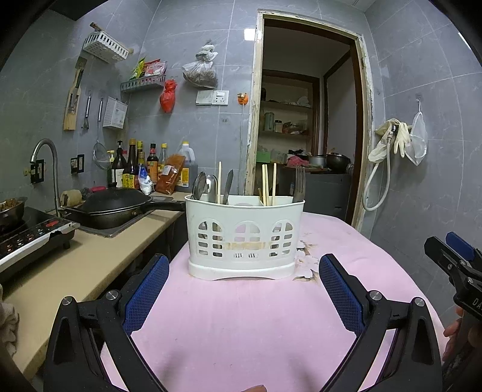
Hey, how wide's the white slotted utensil caddy at column 245, row 237, in metres? Just the number. -> 0.17
Between the doorway at column 317, row 139 and the white slotted utensil caddy at column 245, row 237, which is nearer the lens? -> white slotted utensil caddy
Determine whether the black pan at column 111, row 207 or the fork is closer to the camera. -> fork
